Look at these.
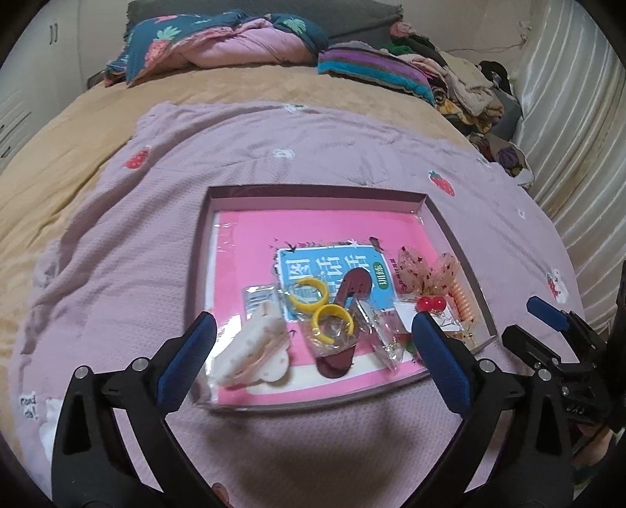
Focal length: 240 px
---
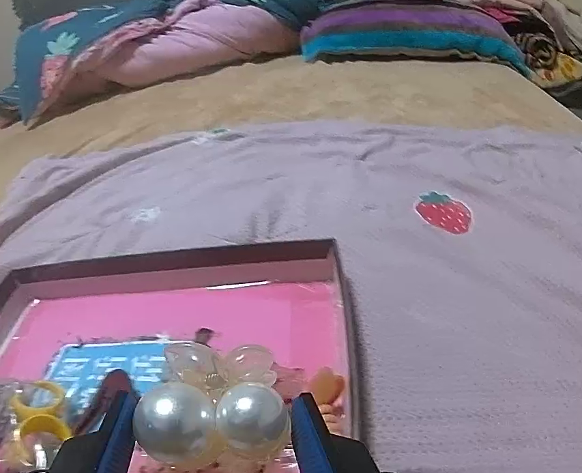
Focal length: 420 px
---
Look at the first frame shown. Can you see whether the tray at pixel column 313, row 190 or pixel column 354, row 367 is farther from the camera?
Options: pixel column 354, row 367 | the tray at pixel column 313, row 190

the tray at pixel column 313, row 190

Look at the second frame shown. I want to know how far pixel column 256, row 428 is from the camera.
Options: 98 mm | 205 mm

98 mm

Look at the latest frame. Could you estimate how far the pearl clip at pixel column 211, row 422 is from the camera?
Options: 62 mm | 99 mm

99 mm

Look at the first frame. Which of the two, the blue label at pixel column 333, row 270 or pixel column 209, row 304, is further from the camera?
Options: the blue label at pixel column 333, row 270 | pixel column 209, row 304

the blue label at pixel column 333, row 270

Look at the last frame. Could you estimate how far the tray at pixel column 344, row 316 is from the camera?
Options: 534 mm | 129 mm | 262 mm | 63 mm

262 mm

